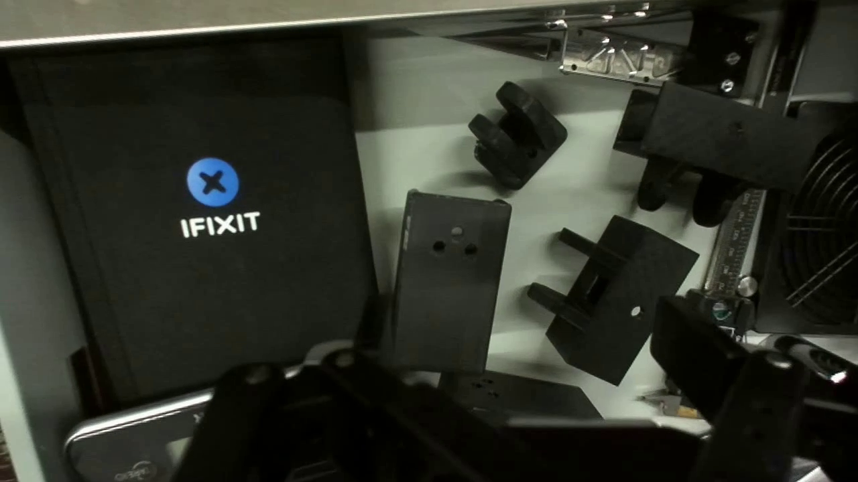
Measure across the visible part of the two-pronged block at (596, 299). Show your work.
True size ≈ 7.7 cm
Opposite edges: (562, 357), (641, 225)
Size in pixels = sqrt((641 - 562)^2 + (357 - 225)^2) = 154 px
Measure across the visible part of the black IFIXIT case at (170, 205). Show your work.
True size ≈ 13.2 cm
Opposite edges: (61, 233), (358, 159)
Size in pixels = sqrt((358 - 61)^2 + (233 - 159)^2) = 306 px
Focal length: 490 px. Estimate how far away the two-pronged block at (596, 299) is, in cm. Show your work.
Distance from the camera = focal length * true size / size in pixels = 490 * 7.7 / 154 = 24.5 cm
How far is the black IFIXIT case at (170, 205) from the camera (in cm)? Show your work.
Distance from the camera = focal length * true size / size in pixels = 490 * 13.2 / 306 = 21.1 cm
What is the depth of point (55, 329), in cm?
22.9
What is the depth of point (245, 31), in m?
0.169
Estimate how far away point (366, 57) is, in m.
0.236
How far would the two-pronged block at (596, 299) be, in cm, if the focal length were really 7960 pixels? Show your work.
Distance from the camera = focal length * true size / size in pixels = 7960 * 7.7 / 154 = 398.0 cm
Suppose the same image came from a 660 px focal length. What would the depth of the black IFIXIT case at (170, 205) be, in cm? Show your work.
Distance from the camera = focal length * true size / size in pixels = 660 * 13.2 / 306 = 28.5 cm
